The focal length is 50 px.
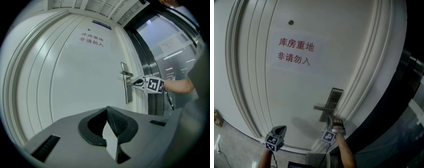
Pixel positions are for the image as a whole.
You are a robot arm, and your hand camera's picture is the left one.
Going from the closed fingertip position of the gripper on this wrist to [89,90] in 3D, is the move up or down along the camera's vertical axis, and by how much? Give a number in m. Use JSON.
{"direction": "up", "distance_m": 0.021}

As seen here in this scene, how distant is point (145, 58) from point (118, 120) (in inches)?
32.45

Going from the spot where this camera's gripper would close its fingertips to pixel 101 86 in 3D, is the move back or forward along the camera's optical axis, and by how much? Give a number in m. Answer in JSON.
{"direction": "forward", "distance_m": 0.158}

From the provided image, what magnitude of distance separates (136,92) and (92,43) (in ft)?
1.673

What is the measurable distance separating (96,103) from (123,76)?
0.895 feet

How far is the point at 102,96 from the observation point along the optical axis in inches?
10.14

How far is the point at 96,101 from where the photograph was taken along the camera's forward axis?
23.7 cm

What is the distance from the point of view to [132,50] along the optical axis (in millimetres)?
478

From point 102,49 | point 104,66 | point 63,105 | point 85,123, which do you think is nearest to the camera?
point 85,123

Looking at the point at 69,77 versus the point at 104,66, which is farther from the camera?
the point at 104,66

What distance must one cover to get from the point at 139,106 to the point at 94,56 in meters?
0.520

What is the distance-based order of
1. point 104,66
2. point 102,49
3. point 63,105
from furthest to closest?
point 102,49 → point 104,66 → point 63,105

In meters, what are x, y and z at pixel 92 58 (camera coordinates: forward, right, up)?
(0.276, -0.079, 0.153)

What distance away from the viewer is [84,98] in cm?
21.3

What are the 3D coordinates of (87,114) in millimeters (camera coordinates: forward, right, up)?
(72, -30, -53)

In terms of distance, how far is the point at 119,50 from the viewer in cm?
43.0

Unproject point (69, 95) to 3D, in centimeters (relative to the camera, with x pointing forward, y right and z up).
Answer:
(18.4, -16.1, -5.4)

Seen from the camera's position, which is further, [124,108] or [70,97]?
[124,108]

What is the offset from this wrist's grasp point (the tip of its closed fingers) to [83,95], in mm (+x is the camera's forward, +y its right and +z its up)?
(104, -115, -1)

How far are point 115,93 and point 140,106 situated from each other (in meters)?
0.268

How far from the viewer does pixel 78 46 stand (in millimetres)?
243

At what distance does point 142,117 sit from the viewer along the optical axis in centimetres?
5.6

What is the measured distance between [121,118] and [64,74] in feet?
0.873

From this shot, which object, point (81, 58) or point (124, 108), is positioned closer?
point (81, 58)

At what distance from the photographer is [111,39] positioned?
0.422 m

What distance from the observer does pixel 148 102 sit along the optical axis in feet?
1.562

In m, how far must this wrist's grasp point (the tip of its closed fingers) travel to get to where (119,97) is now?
0.219
